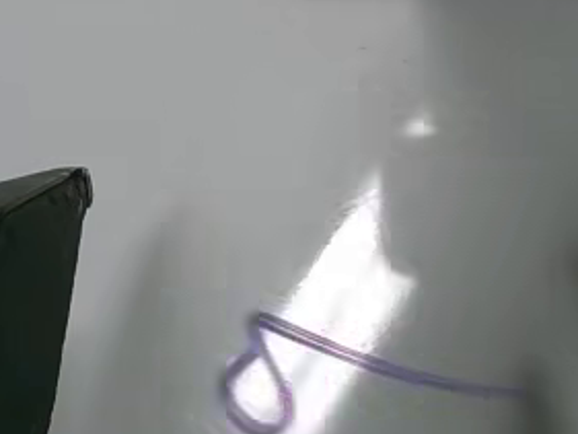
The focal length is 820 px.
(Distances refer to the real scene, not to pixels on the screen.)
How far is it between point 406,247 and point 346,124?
0.092ft

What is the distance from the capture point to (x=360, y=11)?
0.169m

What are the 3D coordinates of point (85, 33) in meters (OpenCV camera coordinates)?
(-0.040, -0.036, 0.157)

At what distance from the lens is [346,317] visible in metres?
0.133

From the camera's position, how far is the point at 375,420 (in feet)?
0.414

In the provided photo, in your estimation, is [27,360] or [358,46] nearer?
[27,360]

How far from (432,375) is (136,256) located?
0.051 m

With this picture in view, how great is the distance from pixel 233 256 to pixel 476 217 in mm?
43

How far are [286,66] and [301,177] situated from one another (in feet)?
0.086

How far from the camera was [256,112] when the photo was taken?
6.05 inches

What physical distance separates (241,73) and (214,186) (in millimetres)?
27

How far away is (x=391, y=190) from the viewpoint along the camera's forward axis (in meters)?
0.147

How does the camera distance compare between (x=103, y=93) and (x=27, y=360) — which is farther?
(x=103, y=93)

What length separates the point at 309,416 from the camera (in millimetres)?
126

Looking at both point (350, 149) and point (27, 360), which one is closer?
point (27, 360)

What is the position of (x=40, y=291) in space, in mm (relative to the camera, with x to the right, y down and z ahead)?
(-26, 7, 85)

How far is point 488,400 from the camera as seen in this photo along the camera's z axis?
12.8 centimetres

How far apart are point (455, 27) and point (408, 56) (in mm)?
14

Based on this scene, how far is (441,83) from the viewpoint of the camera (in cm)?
16.1

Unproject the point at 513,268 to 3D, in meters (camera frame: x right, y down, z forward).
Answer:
(0.038, 0.008, 0.139)

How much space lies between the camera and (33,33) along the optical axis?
155 mm
